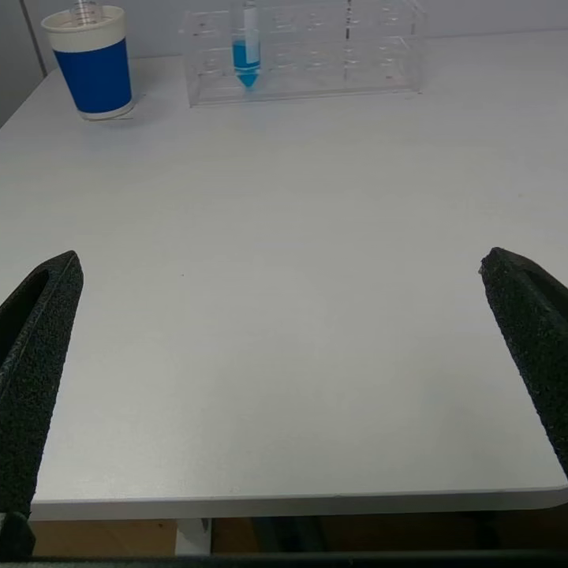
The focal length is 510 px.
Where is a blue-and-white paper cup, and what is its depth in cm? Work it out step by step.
Pixel: (90, 44)
Edge pixels: (61, 68), (127, 59)
Apparent size = sqrt((127 - 61)^2 + (68 - 59)^2) = 67 px
Actual size: about 6.3 cm
Distance from the camera = focal length * actual size / apparent size = 510 * 6.3 / 67 = 48.0 cm
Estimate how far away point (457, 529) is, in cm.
22.6
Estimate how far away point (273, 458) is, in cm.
22.8
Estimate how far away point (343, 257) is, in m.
0.327
